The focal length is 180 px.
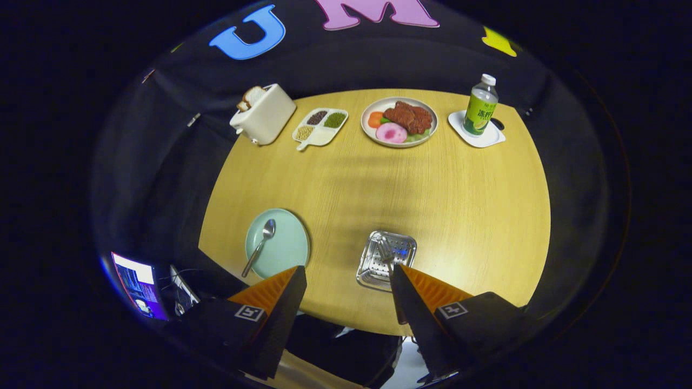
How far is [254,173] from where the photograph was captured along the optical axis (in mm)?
536

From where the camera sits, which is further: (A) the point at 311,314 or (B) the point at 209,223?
(B) the point at 209,223

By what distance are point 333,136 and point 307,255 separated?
1.185ft

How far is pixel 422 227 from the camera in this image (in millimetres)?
327

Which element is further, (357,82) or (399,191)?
(357,82)

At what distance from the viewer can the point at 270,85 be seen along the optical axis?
58.6 cm

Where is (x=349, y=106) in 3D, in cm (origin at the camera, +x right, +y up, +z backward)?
(-0.3, 37.7, -52.7)

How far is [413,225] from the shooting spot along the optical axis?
0.333m

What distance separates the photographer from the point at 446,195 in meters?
0.334

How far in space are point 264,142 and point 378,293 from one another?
2.061ft

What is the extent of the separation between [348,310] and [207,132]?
121.4cm

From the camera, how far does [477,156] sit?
339 millimetres

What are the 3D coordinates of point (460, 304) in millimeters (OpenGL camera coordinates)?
(58, -62, -64)

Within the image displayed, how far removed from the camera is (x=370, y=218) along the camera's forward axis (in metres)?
0.366

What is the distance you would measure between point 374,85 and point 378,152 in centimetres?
41.6

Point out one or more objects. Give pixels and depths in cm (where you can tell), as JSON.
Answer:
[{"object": "green bottle", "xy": [479, 106], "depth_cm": 24.7}, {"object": "pale green plate", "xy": [288, 241], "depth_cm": 40.3}, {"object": "screen", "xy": [137, 284]}, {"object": "white toaster", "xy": [263, 115], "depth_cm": 46.9}, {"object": "metal spoon", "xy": [260, 245], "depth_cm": 41.5}, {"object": "round wooden table", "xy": [460, 205], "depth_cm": 31.8}]

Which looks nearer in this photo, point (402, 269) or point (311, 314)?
point (402, 269)

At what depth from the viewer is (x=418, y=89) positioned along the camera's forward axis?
476 mm
